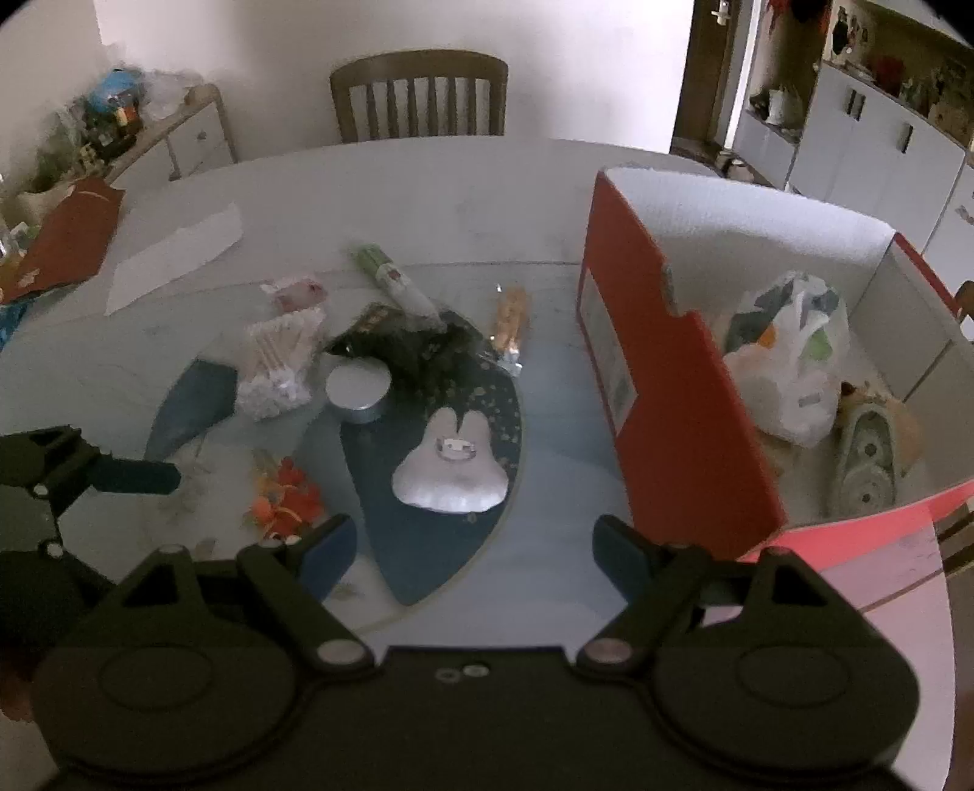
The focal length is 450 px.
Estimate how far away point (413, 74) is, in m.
0.888
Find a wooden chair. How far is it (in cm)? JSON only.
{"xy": [420, 67], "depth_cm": 87.3}
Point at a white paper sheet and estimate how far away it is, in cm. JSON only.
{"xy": [177, 256], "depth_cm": 37.1}
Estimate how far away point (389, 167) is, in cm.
45.0
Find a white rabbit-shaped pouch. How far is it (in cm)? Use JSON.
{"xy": [450, 468], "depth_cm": 20.8}
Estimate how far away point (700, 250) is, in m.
0.259
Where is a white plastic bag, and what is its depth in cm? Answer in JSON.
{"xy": [785, 359], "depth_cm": 18.1}
